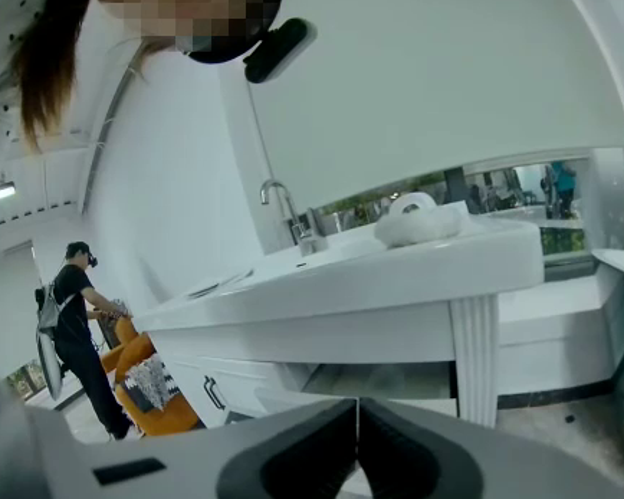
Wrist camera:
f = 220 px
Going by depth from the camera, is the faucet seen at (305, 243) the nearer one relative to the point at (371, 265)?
no
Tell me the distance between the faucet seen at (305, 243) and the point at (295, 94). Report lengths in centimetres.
70.6 cm
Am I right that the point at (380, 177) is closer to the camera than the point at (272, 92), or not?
yes
